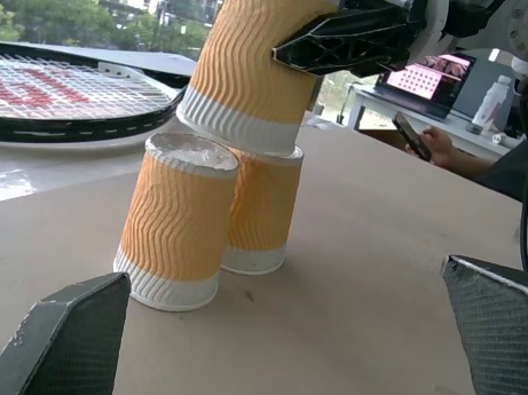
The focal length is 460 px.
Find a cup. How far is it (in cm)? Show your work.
Pixel: (174, 234)
Endpoints: (156, 308), (202, 138)
Apparent size = √((202 - 156)² + (308 - 138)²) = 176 px
Real size ≈ 10.3 cm
Depth = focal length · real size / apparent size = 460 · 10.3 / 176 = 26.9 cm
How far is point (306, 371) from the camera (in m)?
0.244
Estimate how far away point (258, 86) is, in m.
0.240
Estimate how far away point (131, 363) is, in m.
0.213
